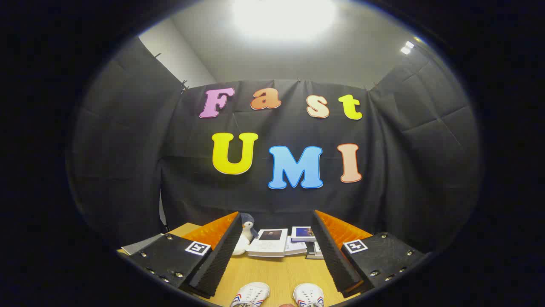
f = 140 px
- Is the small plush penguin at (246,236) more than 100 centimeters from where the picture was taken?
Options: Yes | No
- No
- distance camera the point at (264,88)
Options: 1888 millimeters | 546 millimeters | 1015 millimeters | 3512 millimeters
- 1015 millimeters
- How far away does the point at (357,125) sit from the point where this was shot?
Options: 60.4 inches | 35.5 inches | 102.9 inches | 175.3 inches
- 35.5 inches
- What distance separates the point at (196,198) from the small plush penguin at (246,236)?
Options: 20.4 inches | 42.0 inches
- 20.4 inches
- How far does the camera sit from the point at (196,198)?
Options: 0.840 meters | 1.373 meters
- 0.840 meters
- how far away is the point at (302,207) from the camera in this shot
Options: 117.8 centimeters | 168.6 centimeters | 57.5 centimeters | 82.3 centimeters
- 82.3 centimeters
